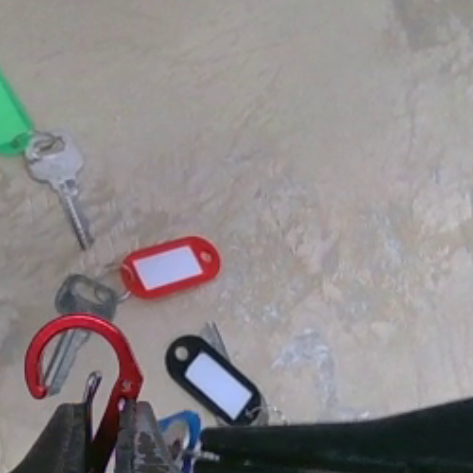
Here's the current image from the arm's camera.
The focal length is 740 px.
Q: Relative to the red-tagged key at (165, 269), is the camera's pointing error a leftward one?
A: no
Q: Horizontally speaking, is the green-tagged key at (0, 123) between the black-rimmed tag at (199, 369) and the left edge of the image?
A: yes
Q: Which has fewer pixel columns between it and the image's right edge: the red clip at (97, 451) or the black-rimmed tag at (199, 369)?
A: the black-rimmed tag
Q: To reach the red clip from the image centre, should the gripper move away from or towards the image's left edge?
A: towards
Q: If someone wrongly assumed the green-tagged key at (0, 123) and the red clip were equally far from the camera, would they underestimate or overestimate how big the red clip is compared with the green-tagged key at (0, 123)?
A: overestimate
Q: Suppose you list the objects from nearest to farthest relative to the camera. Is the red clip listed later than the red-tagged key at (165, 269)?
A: no
